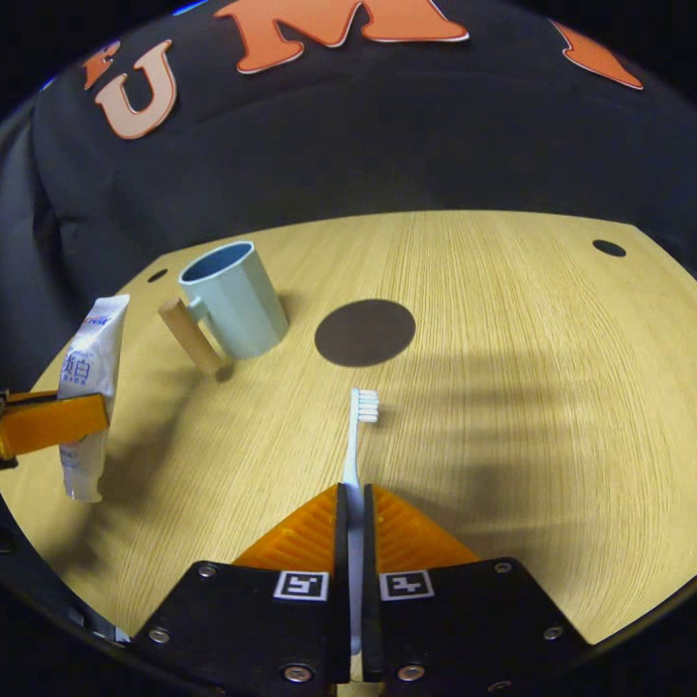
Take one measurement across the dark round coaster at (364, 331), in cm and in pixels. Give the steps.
Physical size ≈ 8.7 cm
Edges: (315, 339), (415, 327)
Size in the image = √((415 − 315)² + (339 − 327)²) = 101 px
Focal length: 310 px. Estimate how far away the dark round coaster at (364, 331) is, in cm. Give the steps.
Depth = focal length × physical size ÷ size in the image = 310 × 8.7 ÷ 101 = 26.7 cm
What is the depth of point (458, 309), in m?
0.263
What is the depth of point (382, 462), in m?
0.179
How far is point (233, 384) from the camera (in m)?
0.252
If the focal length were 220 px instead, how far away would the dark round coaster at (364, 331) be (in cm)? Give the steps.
Depth = focal length × physical size ÷ size in the image = 220 × 8.7 ÷ 101 = 19.0 cm
